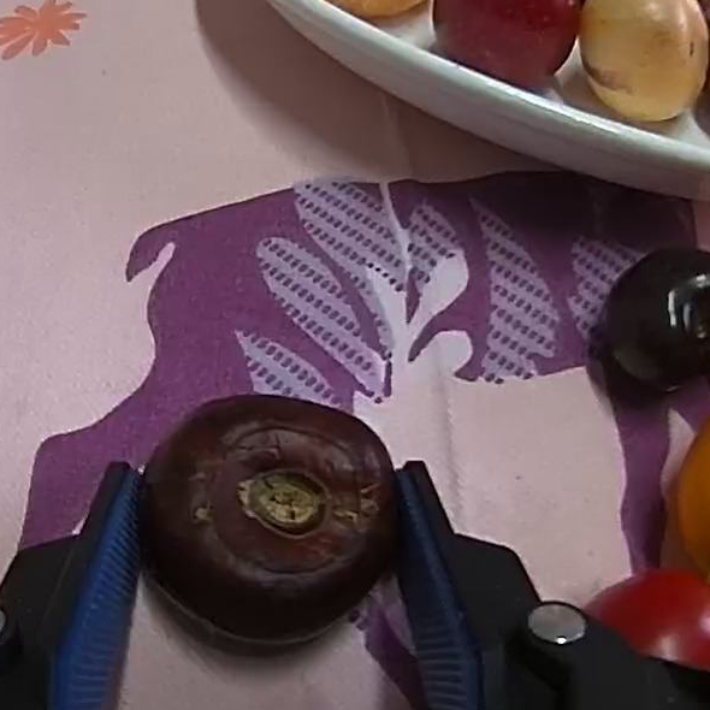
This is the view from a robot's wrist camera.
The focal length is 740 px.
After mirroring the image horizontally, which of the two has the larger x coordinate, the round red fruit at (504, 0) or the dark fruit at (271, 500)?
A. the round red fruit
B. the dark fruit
B
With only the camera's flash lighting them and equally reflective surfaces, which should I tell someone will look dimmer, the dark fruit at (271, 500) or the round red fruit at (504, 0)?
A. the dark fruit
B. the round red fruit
B
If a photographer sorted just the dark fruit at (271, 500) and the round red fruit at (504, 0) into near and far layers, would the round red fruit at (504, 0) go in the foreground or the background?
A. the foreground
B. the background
B
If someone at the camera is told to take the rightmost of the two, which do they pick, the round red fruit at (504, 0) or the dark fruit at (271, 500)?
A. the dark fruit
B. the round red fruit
B
